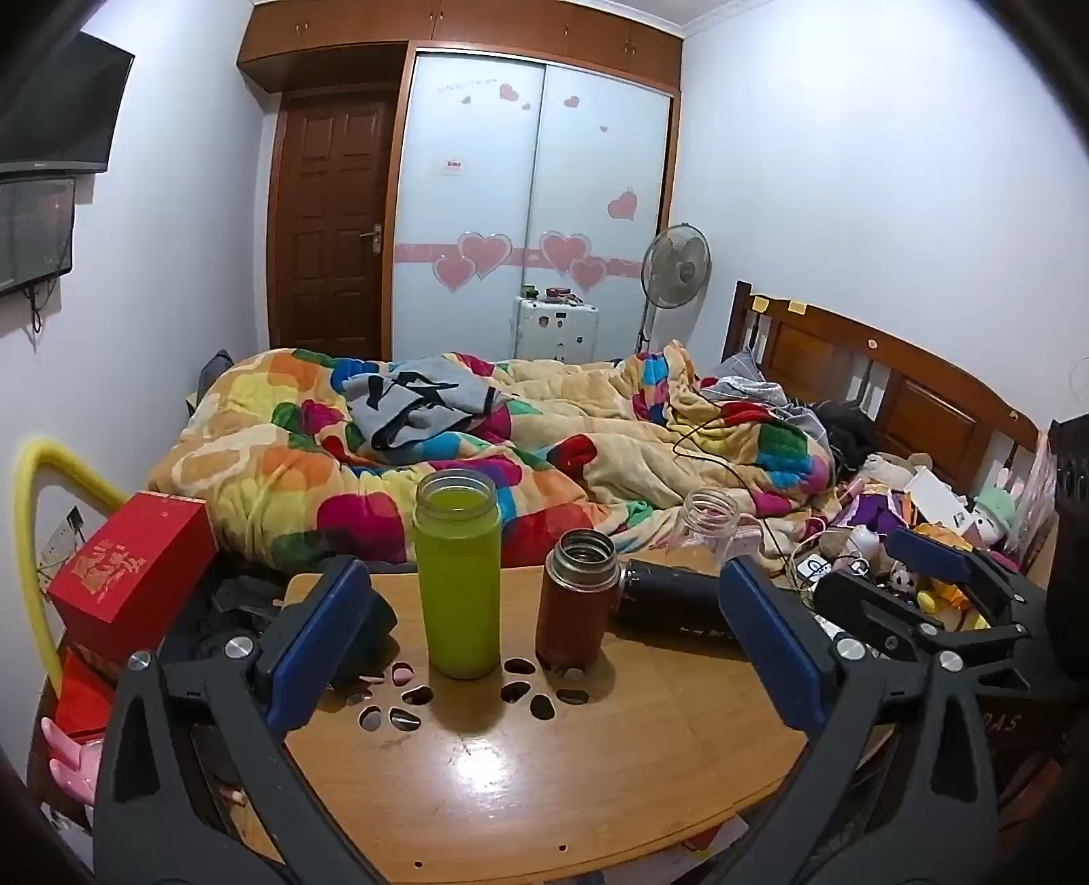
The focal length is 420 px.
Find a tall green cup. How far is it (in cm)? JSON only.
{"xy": [455, 517], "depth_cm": 26.1}
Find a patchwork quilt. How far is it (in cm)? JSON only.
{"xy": [603, 446], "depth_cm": 80.1}
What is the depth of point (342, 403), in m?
1.013
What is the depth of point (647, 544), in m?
0.717
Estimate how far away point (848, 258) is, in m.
1.107
